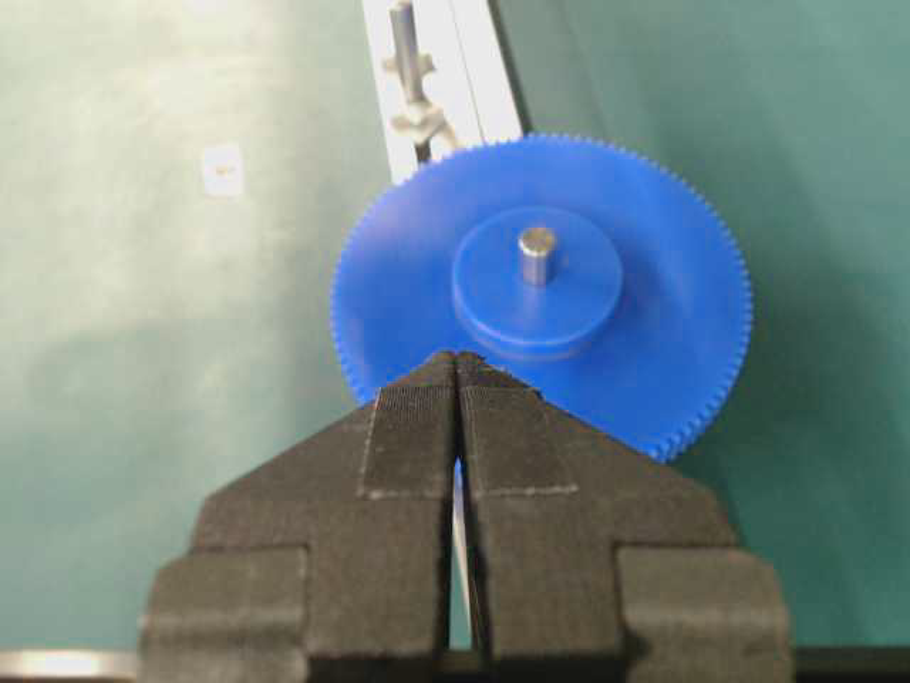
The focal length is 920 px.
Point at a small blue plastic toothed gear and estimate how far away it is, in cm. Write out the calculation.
Location: (633, 340)
Edge pixels: (346, 246), (749, 325)
Apparent size = sqrt((749 - 346)^2 + (325 - 246)^2) = 411 px
Real size ≈ 14.3 cm
Depth = focal length * real size / apparent size = 920 * 14.3 / 411 = 32.0 cm
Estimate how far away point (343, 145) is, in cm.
42.7
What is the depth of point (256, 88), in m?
0.449
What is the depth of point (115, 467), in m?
0.352
